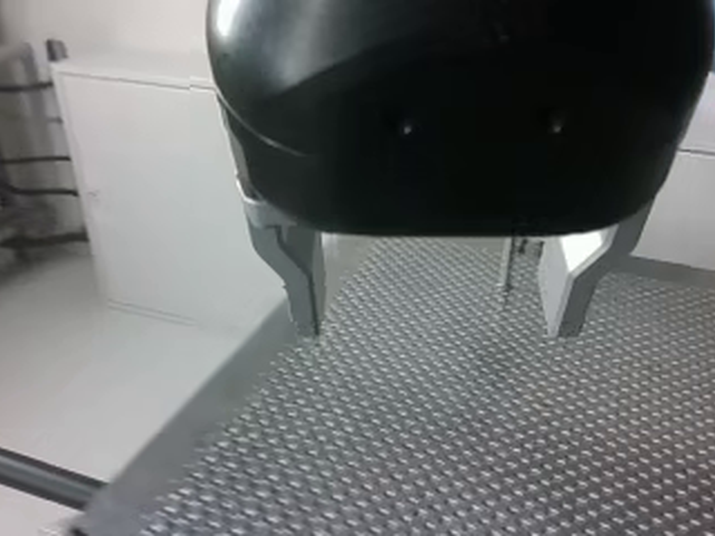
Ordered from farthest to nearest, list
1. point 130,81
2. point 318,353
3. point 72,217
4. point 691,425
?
1. point 72,217
2. point 130,81
3. point 318,353
4. point 691,425

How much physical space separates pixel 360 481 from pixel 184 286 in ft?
4.954

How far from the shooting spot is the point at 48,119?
2.210 m

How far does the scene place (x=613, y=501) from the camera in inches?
21.92

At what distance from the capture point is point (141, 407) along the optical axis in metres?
1.719

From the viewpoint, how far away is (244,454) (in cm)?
60.5

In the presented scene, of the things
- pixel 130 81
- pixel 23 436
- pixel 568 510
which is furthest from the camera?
pixel 130 81

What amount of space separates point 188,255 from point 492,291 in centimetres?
126.3

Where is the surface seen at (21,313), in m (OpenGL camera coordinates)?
(-1.008, -0.139, -2.088)

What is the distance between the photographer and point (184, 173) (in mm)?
1827

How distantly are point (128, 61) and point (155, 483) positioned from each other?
1558 millimetres

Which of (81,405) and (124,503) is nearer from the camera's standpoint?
(124,503)

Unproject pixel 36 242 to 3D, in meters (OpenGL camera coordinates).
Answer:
(-1.098, 0.087, -2.391)

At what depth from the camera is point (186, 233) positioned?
1914 mm

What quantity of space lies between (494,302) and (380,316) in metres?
0.148

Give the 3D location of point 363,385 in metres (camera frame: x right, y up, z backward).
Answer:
(0.006, -0.120, -0.692)

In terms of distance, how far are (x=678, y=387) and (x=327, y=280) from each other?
432 mm

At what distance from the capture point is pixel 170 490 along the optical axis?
568mm

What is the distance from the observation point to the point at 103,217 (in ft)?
6.558

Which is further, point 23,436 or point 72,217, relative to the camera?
point 72,217

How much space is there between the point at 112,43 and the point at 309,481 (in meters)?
1.841

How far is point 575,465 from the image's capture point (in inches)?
23.37

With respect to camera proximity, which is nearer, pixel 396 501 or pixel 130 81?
pixel 396 501
